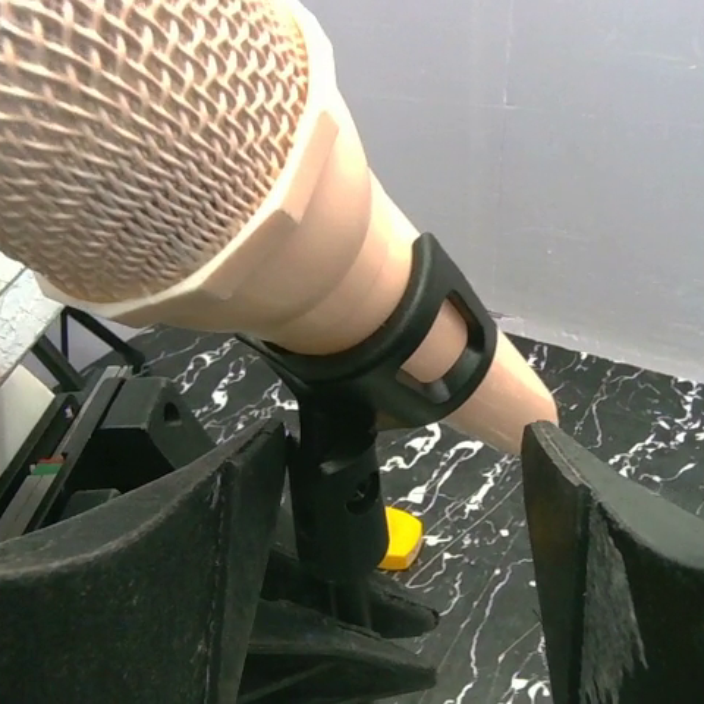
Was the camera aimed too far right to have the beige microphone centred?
yes

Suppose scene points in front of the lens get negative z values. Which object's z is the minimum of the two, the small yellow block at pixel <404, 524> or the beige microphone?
the small yellow block

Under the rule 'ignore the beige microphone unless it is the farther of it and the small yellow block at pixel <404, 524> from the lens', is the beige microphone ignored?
yes

